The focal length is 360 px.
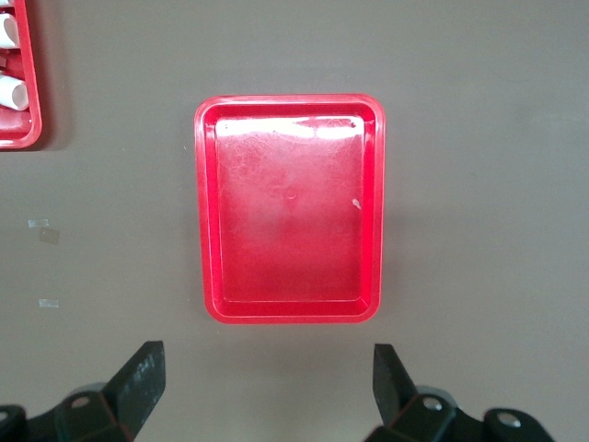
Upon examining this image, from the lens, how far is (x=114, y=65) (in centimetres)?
51.0

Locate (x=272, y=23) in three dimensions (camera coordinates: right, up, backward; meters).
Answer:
(-0.034, 0.280, -0.497)

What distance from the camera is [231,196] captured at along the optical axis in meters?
0.537

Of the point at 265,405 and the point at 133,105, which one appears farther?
the point at 265,405

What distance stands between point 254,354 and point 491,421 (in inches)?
20.72

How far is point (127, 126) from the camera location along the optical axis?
20.63 inches

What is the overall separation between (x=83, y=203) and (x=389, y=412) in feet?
1.846

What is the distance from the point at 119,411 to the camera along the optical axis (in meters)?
0.113

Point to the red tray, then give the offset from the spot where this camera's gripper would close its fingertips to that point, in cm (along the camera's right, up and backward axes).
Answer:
(206, 212), offset (-11.9, 7.5, -35.0)

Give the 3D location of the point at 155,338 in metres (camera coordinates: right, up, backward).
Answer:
(-0.231, -0.190, -0.580)

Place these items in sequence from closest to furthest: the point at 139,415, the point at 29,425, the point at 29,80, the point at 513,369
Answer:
the point at 29,425 < the point at 139,415 < the point at 29,80 < the point at 513,369

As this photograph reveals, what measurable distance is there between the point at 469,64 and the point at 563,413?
0.588 m

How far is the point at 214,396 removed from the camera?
59.6 cm

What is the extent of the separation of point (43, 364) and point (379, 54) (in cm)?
72.5

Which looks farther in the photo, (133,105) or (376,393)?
(133,105)

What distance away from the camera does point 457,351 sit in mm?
577

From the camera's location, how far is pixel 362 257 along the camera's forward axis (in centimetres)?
55.0

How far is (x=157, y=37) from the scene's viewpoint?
0.502 m
